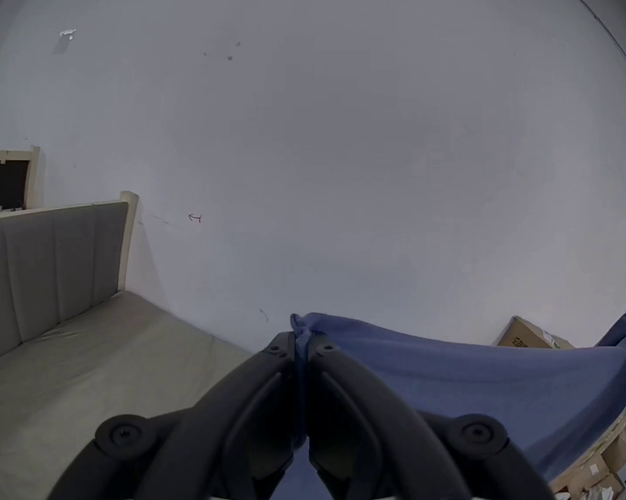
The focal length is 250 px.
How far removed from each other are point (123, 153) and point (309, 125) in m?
0.691

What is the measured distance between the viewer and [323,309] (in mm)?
792

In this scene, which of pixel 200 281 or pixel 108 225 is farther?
pixel 200 281

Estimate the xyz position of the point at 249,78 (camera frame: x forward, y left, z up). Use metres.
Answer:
(0.631, 0.193, 0.530)

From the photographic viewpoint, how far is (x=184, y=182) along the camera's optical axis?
2.344ft

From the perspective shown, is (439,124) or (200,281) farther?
(200,281)

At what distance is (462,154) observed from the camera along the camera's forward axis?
2.143 feet

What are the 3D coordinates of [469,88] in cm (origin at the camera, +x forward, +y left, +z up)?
(59.7, -52.5, 51.6)

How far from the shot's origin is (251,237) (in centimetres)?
74.7

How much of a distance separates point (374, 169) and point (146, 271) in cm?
87.0

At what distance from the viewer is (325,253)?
29.44 inches

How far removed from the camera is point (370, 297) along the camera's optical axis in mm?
775

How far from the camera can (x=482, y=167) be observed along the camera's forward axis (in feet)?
2.152

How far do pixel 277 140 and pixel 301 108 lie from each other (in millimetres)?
120

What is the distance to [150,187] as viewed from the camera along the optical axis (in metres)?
0.720

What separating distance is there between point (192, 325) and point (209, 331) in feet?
0.230

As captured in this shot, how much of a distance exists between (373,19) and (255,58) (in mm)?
418

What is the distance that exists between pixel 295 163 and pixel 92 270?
2.386 feet

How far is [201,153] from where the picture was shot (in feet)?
2.265

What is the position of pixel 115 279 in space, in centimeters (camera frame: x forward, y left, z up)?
(70.3, 70.6, -11.9)
